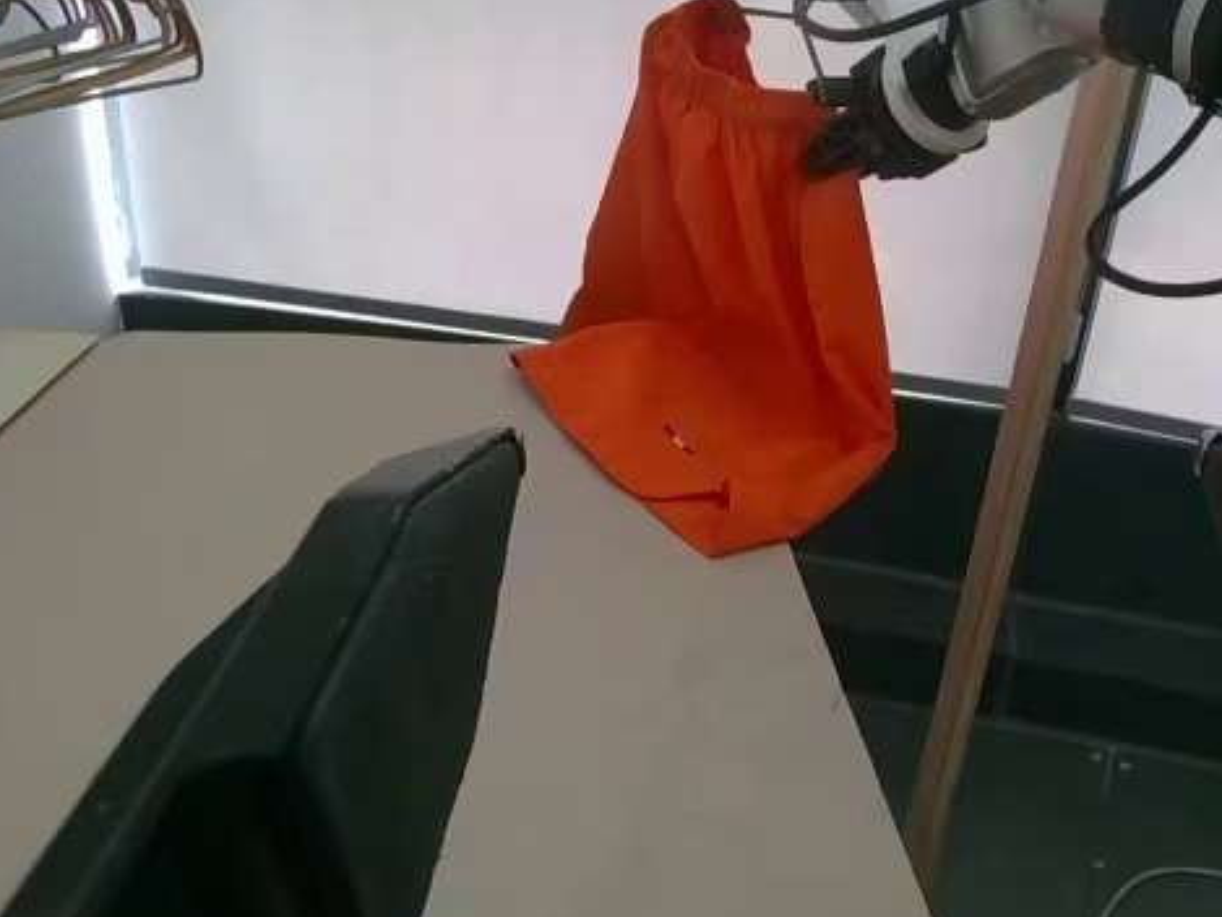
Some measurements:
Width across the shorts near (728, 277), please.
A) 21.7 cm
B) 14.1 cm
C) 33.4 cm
A
